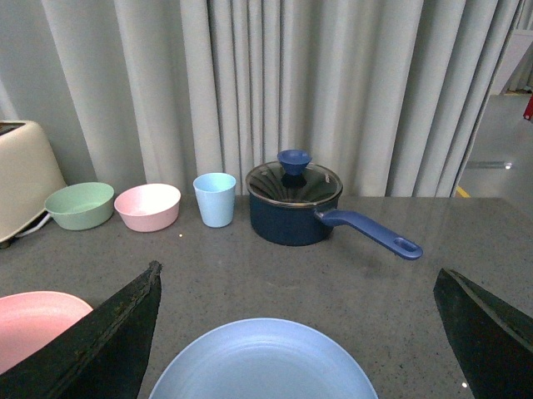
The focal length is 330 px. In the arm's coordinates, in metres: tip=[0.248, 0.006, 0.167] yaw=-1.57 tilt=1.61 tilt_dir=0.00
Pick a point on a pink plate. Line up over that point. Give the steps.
Pink plate: at (34, 317)
Where the gripper would land: below the picture
Gap right in the picture ≈ -0.303 m
Gap up in the picture ≈ 0.216 m
Picture right, in the arm's axes = (cos(yaw), sin(yaw)) = (cos(-1.57), sin(-1.57)) = (0.001, -1.000)
Picture up, in the arm's axes = (-sin(yaw), cos(yaw)) = (1.000, 0.001)
Move = gap right × picture right + gap up × picture up = -0.303 × (0.001, -1.000) + 0.216 × (1.000, 0.001) = (0.216, 0.303) m
Target = tip + move = (0.248, 0.006) + (0.216, 0.303) = (0.464, 0.309) m
Length of the move = √(0.216² + 0.303²) = 0.372 m
Lined up to begin with (within 0.02 m)? 0.372 ≥ 0.02, so no
